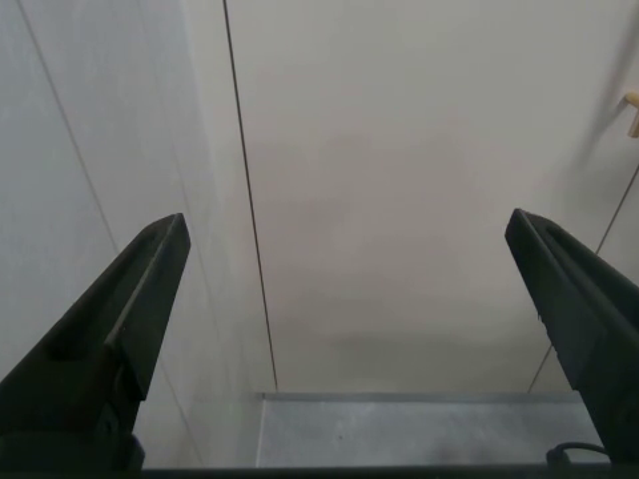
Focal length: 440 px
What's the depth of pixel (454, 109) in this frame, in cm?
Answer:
39.2
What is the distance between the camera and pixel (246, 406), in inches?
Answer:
24.1
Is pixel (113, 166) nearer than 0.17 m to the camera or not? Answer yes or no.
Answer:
no
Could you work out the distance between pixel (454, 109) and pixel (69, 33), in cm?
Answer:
30.9
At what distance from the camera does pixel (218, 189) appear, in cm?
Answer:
43.5
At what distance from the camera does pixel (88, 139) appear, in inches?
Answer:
8.2
